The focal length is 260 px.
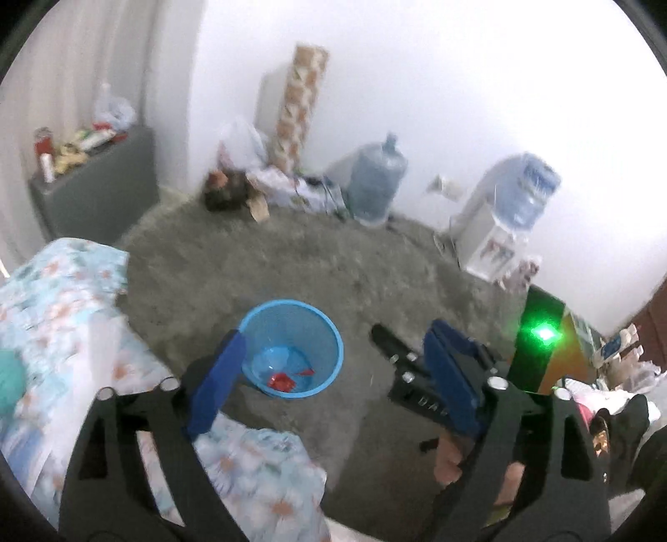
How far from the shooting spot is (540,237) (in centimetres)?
120.6

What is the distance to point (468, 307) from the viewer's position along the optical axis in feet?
3.640

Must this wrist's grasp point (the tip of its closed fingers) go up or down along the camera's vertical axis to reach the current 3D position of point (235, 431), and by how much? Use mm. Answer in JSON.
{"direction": "down", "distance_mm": 146}

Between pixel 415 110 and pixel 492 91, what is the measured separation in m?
0.438

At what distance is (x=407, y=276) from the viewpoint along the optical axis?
113.6 cm

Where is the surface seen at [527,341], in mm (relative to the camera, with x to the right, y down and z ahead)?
(118, 47, 119)

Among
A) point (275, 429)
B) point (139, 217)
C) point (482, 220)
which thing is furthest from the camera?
point (482, 220)

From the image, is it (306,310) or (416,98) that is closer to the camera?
(306,310)

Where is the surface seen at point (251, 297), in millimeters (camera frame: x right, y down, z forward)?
(-287, 110, 848)

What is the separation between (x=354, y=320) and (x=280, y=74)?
1329 millimetres

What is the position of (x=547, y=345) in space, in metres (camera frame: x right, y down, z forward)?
(0.132, 0.050, 0.111)

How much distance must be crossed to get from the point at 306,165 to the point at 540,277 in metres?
1.751

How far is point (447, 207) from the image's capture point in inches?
53.88

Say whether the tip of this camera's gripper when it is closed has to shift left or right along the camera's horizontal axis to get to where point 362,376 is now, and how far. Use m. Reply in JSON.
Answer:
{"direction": "right", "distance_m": 0.088}

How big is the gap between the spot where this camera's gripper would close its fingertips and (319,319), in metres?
0.518

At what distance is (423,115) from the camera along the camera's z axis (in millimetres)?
1072

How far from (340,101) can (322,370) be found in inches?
48.43

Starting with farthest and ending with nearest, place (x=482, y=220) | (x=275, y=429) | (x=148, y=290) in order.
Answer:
1. (x=482, y=220)
2. (x=148, y=290)
3. (x=275, y=429)

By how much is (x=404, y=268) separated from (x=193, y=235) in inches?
37.65

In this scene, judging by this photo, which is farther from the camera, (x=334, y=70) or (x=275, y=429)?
(x=334, y=70)

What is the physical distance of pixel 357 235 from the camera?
1.233 m

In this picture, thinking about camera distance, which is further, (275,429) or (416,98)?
(416,98)

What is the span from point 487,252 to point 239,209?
127.9 cm

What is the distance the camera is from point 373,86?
40.94 inches

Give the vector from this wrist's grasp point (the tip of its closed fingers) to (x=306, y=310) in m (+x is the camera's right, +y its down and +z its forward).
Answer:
(-0.070, 0.078, 0.505)

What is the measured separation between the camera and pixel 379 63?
94.8 cm

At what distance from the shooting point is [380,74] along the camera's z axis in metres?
0.985
